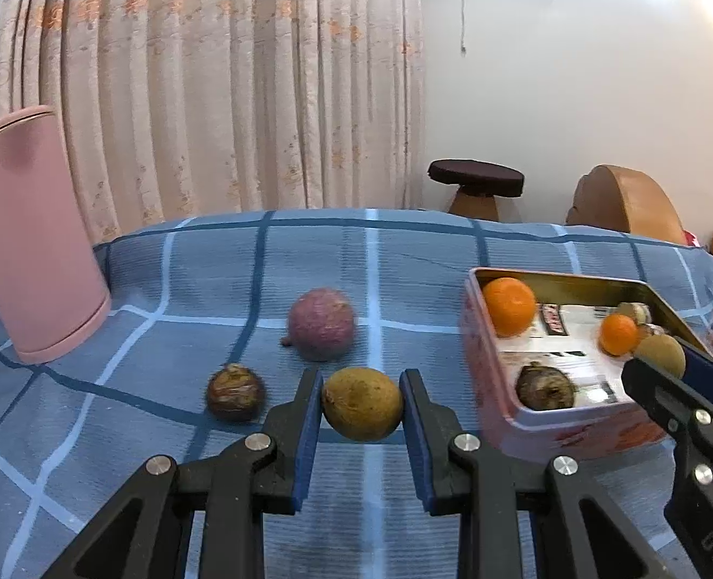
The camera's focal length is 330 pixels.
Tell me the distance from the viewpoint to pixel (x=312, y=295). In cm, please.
Pixel (x=312, y=295) sits about 22.3 centimetres away.
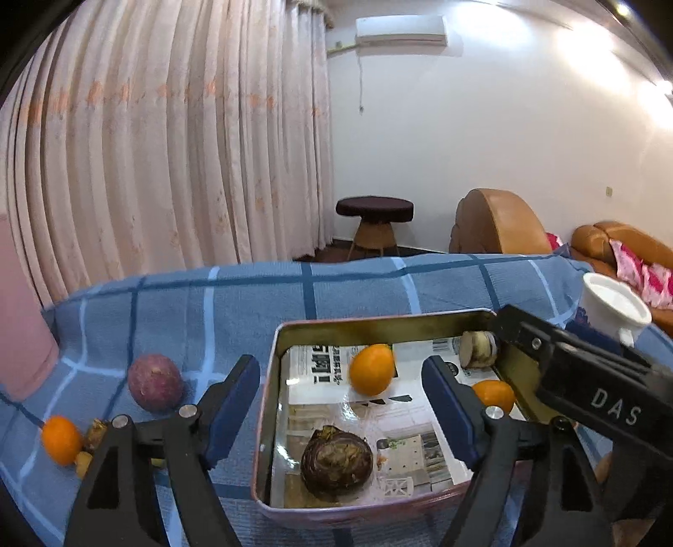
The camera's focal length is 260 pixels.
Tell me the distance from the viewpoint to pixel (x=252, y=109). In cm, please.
Pixel (x=252, y=109) sits about 121.7 centimetres away.
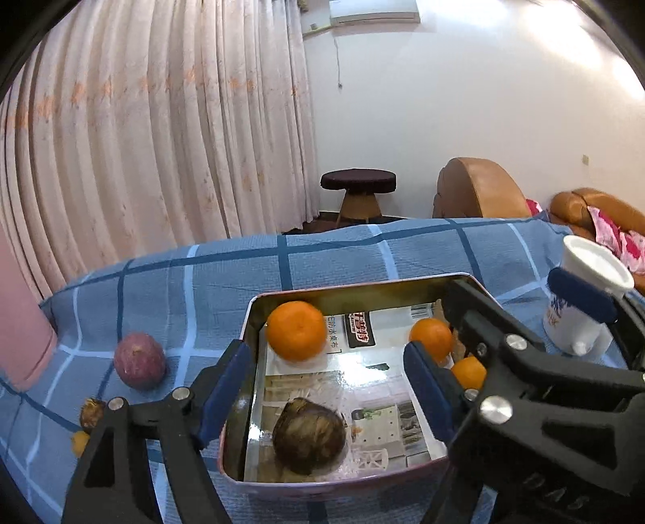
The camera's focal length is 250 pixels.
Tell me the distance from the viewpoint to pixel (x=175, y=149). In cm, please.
Pixel (x=175, y=149) sits about 93.9 centimetres away.
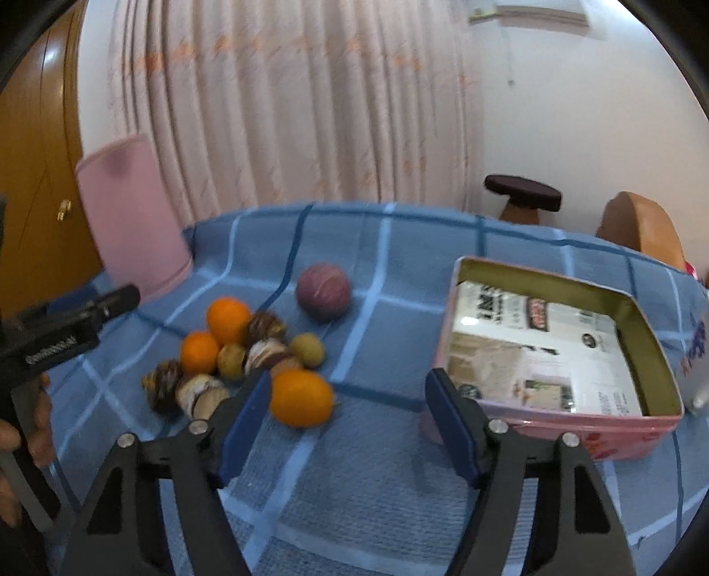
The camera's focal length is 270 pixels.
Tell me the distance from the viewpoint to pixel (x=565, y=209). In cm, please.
Pixel (x=565, y=209) sits about 165.2 centimetres away.
